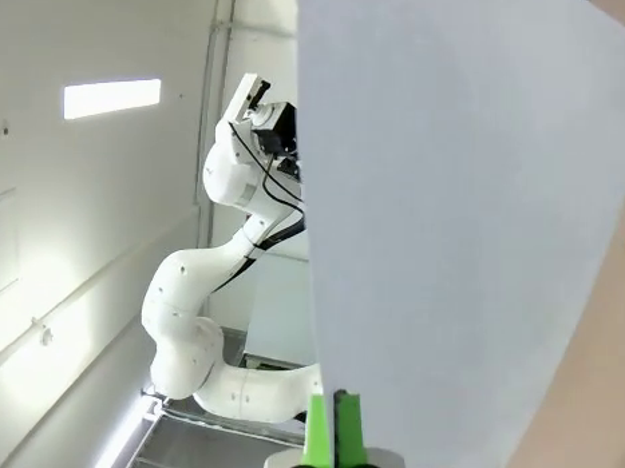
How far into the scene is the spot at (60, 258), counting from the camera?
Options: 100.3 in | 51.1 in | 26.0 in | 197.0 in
100.3 in
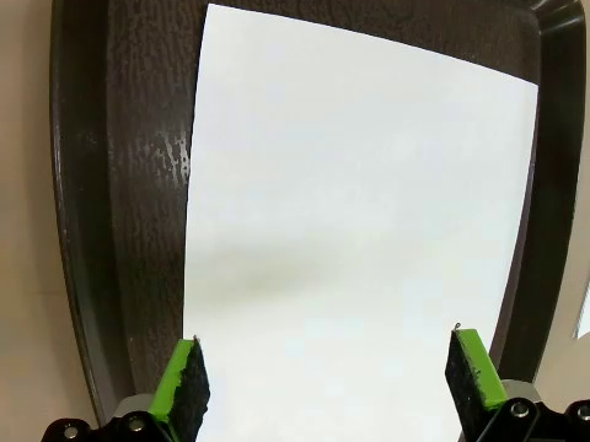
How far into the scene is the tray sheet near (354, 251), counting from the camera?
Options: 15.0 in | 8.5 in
8.5 in
